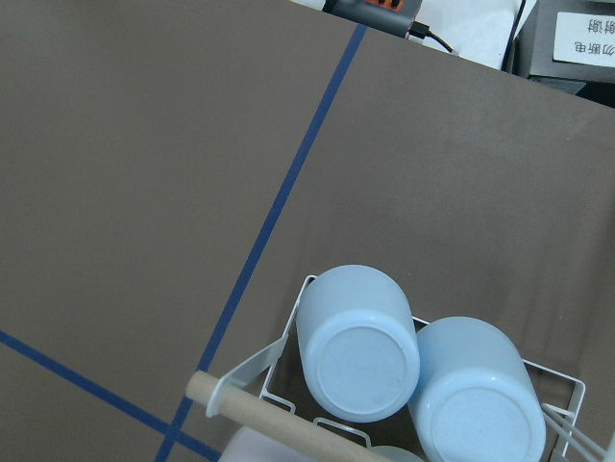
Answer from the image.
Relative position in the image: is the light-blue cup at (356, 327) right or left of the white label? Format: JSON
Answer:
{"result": "left"}
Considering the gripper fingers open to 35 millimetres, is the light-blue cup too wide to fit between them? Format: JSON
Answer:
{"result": true}
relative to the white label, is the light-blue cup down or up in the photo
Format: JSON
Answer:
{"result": "down"}
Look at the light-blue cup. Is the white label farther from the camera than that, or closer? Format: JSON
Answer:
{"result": "farther"}
